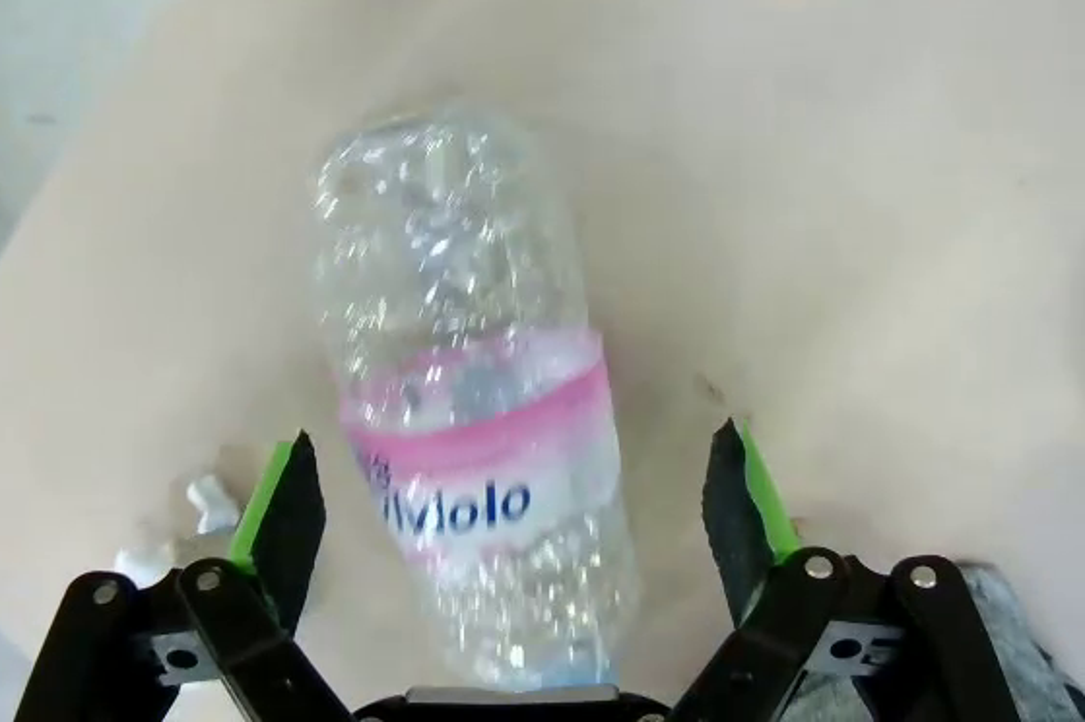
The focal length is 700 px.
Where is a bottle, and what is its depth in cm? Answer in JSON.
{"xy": [459, 274], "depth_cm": 12.9}
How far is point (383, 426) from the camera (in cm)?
13.1
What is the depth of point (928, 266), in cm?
15.6
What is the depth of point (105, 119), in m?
0.177
